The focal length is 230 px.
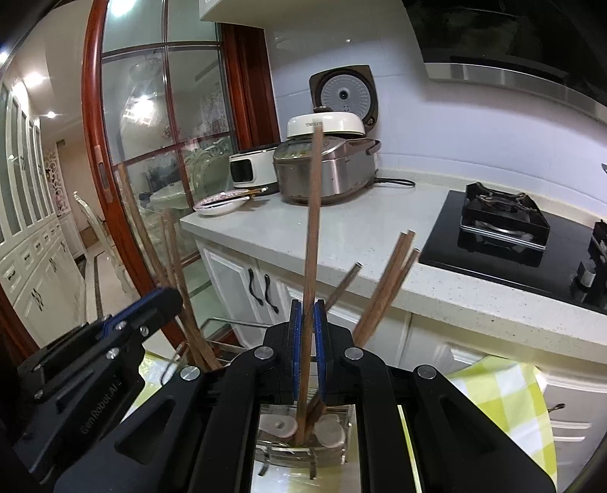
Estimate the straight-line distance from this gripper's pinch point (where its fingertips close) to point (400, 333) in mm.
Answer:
312

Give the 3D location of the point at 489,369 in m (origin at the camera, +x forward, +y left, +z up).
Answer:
(0.235, -0.277, -0.180)

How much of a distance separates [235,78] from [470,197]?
108.6 centimetres

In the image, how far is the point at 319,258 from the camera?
0.396 metres

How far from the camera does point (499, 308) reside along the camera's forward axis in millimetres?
219

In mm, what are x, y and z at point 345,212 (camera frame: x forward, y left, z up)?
(563, -99, 93)

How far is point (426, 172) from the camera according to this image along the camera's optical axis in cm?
70.6

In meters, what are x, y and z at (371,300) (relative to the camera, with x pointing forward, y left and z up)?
(0.147, -0.043, -0.033)

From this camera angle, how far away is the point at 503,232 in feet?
1.117

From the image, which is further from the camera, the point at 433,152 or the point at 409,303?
the point at 433,152

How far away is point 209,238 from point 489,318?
0.675 m

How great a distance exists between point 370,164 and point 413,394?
68.6cm

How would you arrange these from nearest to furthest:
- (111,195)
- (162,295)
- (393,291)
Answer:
1. (162,295)
2. (393,291)
3. (111,195)

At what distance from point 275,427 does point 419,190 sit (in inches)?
28.44

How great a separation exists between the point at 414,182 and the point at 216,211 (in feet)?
2.224

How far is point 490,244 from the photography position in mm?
339

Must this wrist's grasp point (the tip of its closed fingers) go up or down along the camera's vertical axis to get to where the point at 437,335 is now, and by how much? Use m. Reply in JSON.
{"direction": "down", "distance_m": 0.102}

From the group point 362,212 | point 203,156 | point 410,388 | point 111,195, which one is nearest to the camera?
point 410,388

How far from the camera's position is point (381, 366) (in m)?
0.071

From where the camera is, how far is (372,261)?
0.364 m

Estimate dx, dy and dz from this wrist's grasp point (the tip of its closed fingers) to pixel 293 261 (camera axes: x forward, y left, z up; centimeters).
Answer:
(29.5, 2.3, 1.8)

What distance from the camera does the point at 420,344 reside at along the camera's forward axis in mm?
350

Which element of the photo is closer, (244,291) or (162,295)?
(162,295)

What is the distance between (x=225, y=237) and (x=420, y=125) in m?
0.715

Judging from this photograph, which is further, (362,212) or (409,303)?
(362,212)

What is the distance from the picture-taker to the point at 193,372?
6.4cm

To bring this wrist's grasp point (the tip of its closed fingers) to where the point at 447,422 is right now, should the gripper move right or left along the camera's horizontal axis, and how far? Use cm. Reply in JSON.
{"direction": "right", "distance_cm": 3.8}
